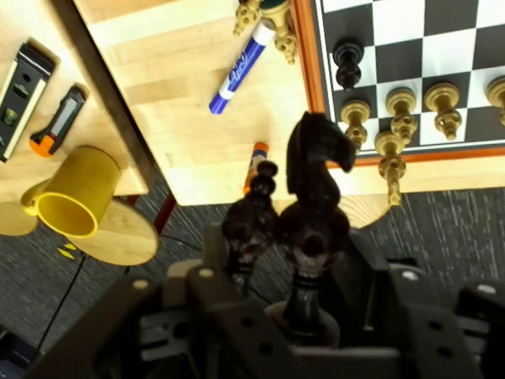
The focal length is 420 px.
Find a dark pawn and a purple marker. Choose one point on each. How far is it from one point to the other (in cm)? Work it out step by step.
Dark pawn: at (348, 49), depth ≈ 38.0 cm
Purple marker: at (264, 32), depth ≈ 40.0 cm
Offset in the image plane ≈ 7.7 cm
Depth offset = 40.0 − 38.0 = 2.0 cm
Total distance = √(offset in the image plane² + depth offset²) = √(7.7² + 2.0²) = 8.0 cm
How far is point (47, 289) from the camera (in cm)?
271.6
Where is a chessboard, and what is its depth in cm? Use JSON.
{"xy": [461, 42], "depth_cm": 36.5}
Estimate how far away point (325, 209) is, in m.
0.143
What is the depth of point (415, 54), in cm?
38.2
